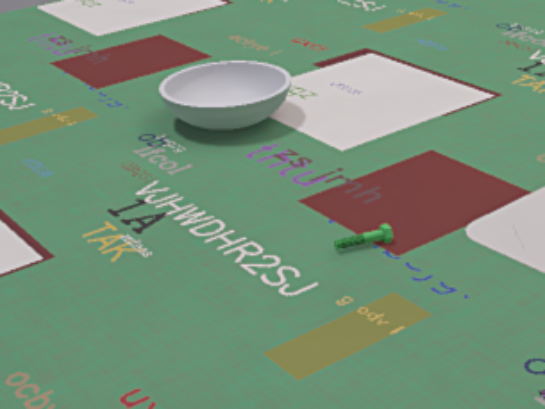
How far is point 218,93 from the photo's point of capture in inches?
25.94

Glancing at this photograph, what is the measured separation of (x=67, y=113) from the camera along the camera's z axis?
664 mm

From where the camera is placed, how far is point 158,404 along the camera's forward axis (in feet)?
1.25

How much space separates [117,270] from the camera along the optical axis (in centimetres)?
47.5

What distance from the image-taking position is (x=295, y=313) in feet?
1.42

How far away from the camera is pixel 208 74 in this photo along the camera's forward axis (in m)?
0.66

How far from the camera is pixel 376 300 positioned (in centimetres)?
43.6

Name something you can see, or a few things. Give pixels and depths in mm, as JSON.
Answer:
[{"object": "bowl", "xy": [226, 91], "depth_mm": 660}]
